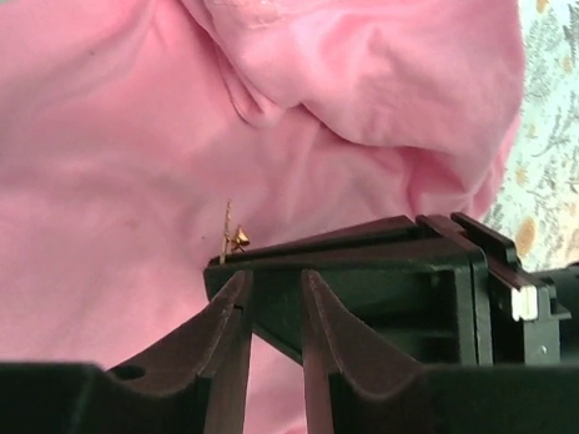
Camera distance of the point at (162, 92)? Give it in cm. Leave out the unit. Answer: 20.6
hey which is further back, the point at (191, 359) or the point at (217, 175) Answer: point at (217, 175)
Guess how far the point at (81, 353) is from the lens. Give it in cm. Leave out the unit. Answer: 20.5
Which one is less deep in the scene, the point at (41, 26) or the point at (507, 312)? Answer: point at (507, 312)
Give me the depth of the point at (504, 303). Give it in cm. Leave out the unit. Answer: 13.5
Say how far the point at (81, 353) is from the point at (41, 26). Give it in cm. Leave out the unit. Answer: 13.0
